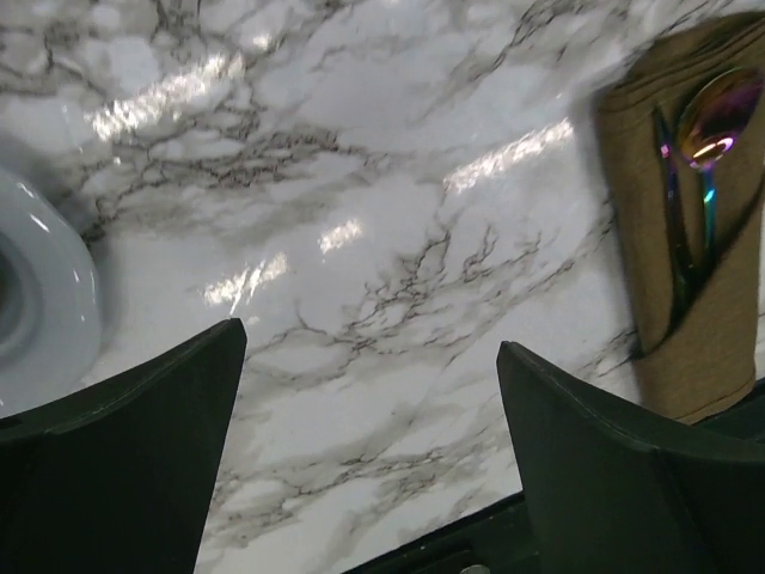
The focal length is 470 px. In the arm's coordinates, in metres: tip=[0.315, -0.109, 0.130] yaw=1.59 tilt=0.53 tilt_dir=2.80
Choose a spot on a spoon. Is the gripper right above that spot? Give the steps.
Spoon: at (713, 122)
Going straight down, the gripper lands at: (331, 252)
Error right in the image ≈ 0.189 m
Error up in the image ≈ 0.064 m
Image right, in the arm's axes = (cos(yaw), sin(yaw)) = (cos(1.59), sin(1.59)) = (-0.019, 1.000)
Image up, in the arm's axes = (-sin(yaw), cos(yaw)) = (-1.000, -0.019)
Move = error right · image right + error up · image up = 0.189 · (-0.019, 1.000) + 0.064 · (-1.000, -0.019) = (-0.068, 0.188) m
Goal = tip + move = (0.315, -0.109) + (-0.068, 0.188) = (0.247, 0.079) m
Distance to move = √((-0.068)² + 0.188²) = 0.200 m
Lined up (within 0.02 m)? 0.200 ≥ 0.02, so no
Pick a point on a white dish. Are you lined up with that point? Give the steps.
White dish: at (49, 281)
Going straight down, the gripper lands at: (331, 252)
Error right in the image ≈ -0.131 m
Error up in the image ≈ 0.000 m
Image right, in the arm's axes = (cos(yaw), sin(yaw)) = (cos(1.59), sin(1.59)) = (-0.019, 1.000)
Image up, in the arm's axes = (-sin(yaw), cos(yaw)) = (-1.000, -0.019)
Move = error right · image right + error up · image up = -0.131 · (-0.019, 1.000) + 0.000 · (-1.000, -0.019) = (0.002, -0.131) m
Goal = tip + move = (0.315, -0.109) + (0.002, -0.131) = (0.317, -0.240) m
Distance to move = √(0.002² + (-0.131)²) = 0.131 m
Lined up (within 0.02 m)? 0.131 ≥ 0.02, so no
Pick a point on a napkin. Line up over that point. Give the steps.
Napkin: at (695, 365)
Going straight down, the gripper lands at: (331, 252)
Error right in the image ≈ 0.226 m
Error up in the image ≈ -0.082 m
Image right, in the arm's axes = (cos(yaw), sin(yaw)) = (cos(1.59), sin(1.59)) = (-0.019, 1.000)
Image up, in the arm's axes = (-sin(yaw), cos(yaw)) = (-1.000, -0.019)
Move = error right · image right + error up · image up = 0.226 · (-0.019, 1.000) + (-0.082) · (-1.000, -0.019) = (0.078, 0.228) m
Goal = tip + move = (0.315, -0.109) + (0.078, 0.228) = (0.393, 0.119) m
Distance to move = √(0.078² + 0.228²) = 0.241 m
Lined up already (within 0.02 m)? 0.241 ≥ 0.02, so no
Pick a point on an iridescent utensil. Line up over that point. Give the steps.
Iridescent utensil: at (684, 272)
Going straight down, the gripper lands at: (331, 252)
Error right in the image ≈ 0.201 m
Error up in the image ≈ -0.017 m
Image right, in the arm's axes = (cos(yaw), sin(yaw)) = (cos(1.59), sin(1.59)) = (-0.019, 1.000)
Image up, in the arm's axes = (-sin(yaw), cos(yaw)) = (-1.000, -0.019)
Move = error right · image right + error up · image up = 0.201 · (-0.019, 1.000) + (-0.017) · (-1.000, -0.019) = (0.013, 0.201) m
Goal = tip + move = (0.315, -0.109) + (0.013, 0.201) = (0.328, 0.092) m
Distance to move = √(0.013² + 0.201²) = 0.201 m
Lined up already (within 0.02 m)? 0.201 ≥ 0.02, so no
